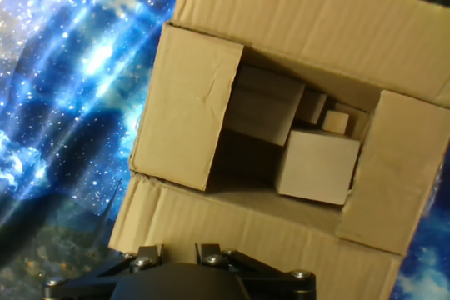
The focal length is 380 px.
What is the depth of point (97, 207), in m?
0.419
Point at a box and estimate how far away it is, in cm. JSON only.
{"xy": [313, 178], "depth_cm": 33.3}
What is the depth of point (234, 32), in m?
0.250
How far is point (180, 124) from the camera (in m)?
0.260
